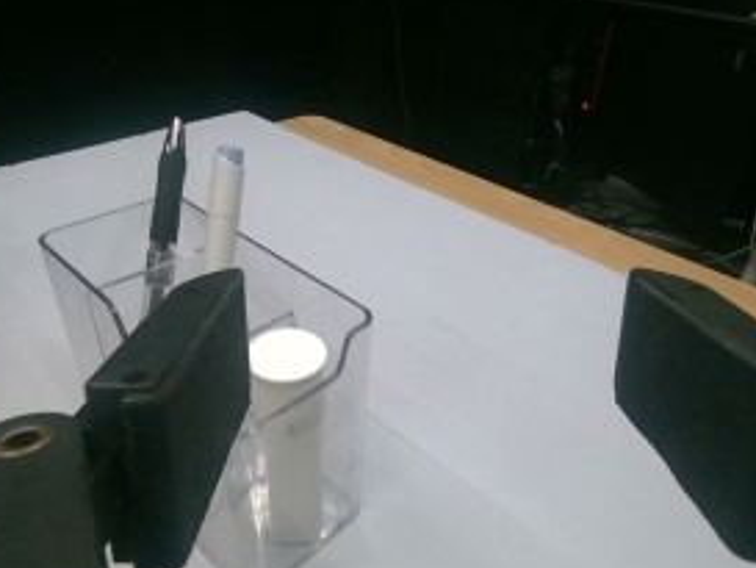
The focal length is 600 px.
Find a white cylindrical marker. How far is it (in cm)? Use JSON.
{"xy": [286, 350], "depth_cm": 20.1}
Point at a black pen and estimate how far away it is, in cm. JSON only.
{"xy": [173, 156], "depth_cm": 26.0}
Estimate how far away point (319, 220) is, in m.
0.481
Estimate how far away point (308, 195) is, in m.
0.517
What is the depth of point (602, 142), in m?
2.246
